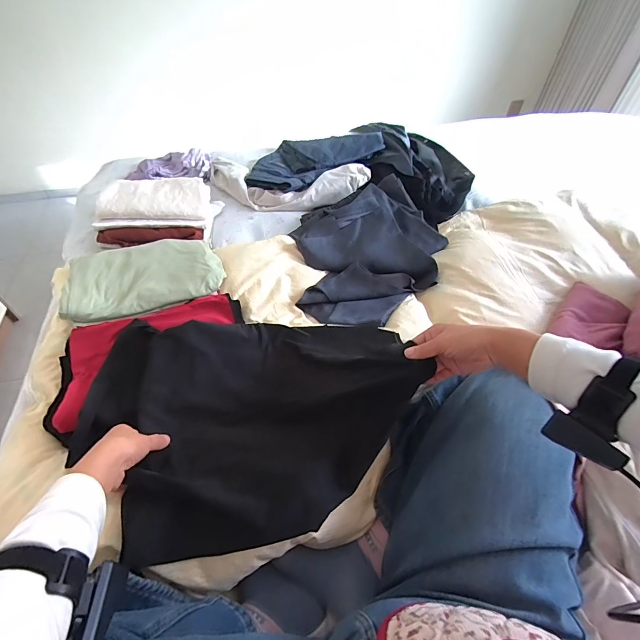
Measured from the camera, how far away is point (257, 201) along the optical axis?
1.027 metres

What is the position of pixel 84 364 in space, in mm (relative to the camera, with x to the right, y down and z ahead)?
(-411, 78, 634)

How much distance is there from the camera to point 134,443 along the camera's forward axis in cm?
43.5

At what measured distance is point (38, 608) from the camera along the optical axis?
25.6 cm

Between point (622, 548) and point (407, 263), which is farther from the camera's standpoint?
point (407, 263)

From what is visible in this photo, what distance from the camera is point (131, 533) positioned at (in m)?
0.425

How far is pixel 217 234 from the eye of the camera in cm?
96.4

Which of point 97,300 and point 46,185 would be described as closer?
point 97,300

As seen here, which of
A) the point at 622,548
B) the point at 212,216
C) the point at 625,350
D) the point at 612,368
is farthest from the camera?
the point at 212,216

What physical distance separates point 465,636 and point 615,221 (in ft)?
3.453

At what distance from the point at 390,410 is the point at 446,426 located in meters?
0.090

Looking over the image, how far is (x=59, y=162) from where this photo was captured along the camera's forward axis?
86.63 inches

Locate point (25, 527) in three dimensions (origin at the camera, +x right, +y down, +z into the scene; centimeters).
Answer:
(-24.4, 17.1, 30.1)

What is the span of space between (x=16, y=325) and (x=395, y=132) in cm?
169.7

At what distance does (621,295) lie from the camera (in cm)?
81.1

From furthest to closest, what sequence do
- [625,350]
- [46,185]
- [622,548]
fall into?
1. [46,185]
2. [625,350]
3. [622,548]

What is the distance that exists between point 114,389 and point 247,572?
0.335m

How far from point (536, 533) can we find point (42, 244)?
8.047 ft

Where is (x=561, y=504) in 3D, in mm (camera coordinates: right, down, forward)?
(308, 235, 464)

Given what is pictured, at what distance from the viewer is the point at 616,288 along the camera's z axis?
2.666 ft

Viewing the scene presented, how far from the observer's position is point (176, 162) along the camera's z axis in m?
1.131

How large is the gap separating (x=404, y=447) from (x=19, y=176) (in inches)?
102.88

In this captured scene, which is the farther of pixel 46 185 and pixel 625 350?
pixel 46 185
